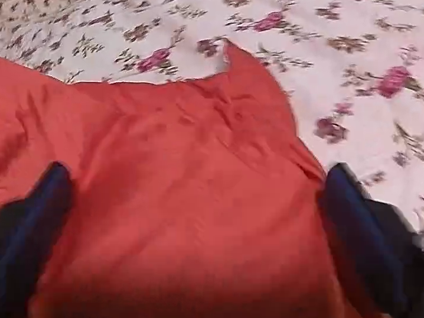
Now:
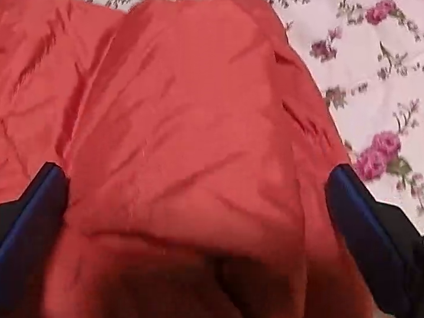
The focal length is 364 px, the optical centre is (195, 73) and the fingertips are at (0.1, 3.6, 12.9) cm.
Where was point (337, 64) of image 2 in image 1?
[348, 147]
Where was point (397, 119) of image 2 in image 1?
[419, 215]
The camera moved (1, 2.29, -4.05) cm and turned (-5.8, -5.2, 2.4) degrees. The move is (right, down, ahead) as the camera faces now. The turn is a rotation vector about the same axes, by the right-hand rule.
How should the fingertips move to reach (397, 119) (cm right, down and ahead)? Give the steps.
In image 1: (419, 215)
Lens distortion: too large to triangulate
Depth by eye ≈ 16.8 cm
Right of the camera ≈ 10.6 cm
Down from the camera ≈ 2.4 cm
From the fingertips = (right, down, depth) - fingertips = (10.6, 2.4, 16.8) - (0.1, 3.6, 12.9) = (10.5, -1.2, 3.9) cm
Between the fingers? no
